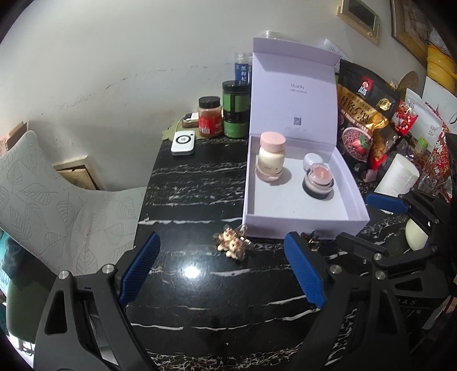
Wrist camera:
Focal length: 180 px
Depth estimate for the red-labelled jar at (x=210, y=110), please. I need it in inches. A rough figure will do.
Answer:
Looks like 17 in.
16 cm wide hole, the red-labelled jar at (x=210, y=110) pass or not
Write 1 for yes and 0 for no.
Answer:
1
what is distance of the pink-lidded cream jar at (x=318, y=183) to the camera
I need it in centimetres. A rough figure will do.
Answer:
Its depth is about 31 cm.
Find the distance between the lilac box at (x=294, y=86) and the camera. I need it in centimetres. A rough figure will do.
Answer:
Around 35 cm.
